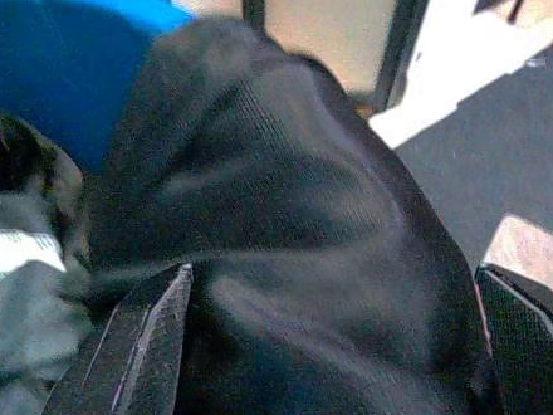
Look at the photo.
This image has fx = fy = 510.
**Question:** Could you estimate how far point (485, 375) is from the camera? No need to be exact. Tell me briefly.
**Answer:** Roughly 0.11 metres.

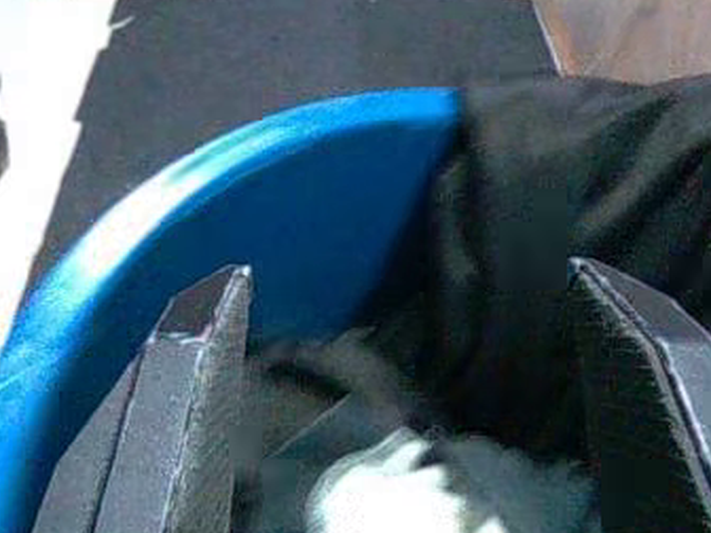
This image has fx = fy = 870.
**Question:** Could you estimate how far point (259, 151) is from the camera? No need to be exact. Tell me briefly.
**Answer:** Roughly 0.24 metres.

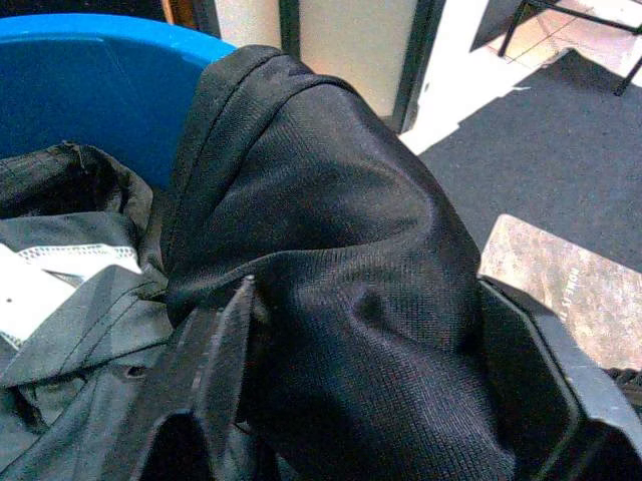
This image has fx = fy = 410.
**Question:** Could you estimate how far point (364, 309) is from the camera? No need to be exact. Tell me briefly.
**Answer:** Roughly 0.09 metres.

